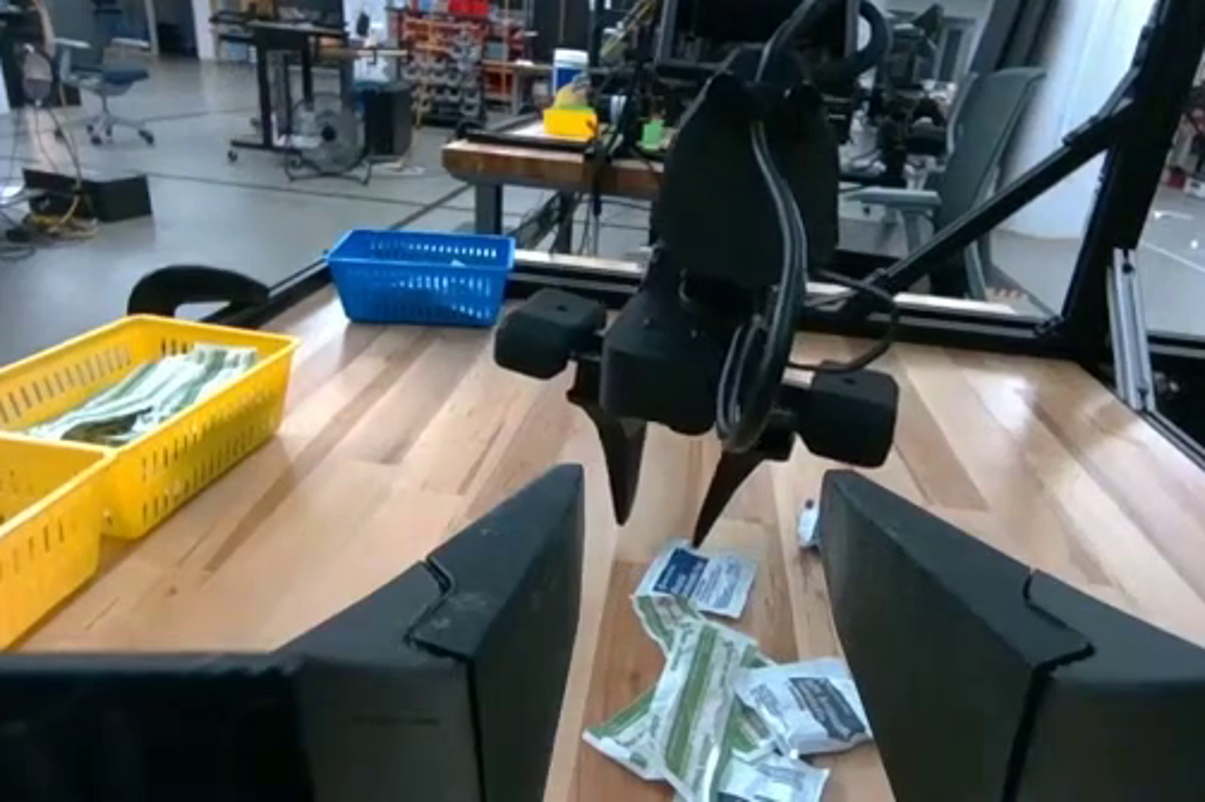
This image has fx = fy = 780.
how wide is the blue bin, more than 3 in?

Yes.

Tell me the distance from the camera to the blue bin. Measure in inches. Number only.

25.8

